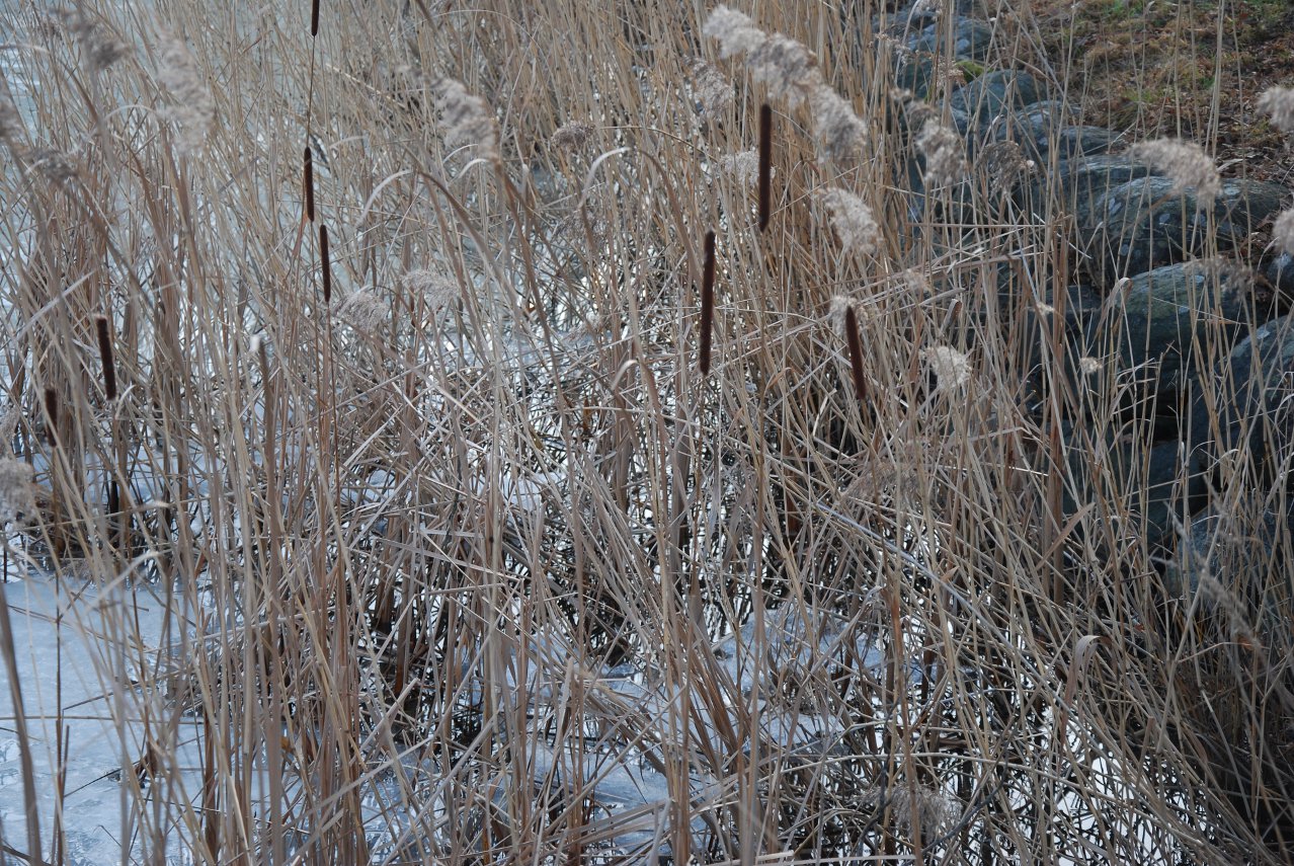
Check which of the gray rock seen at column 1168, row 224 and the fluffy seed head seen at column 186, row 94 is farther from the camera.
The gray rock.

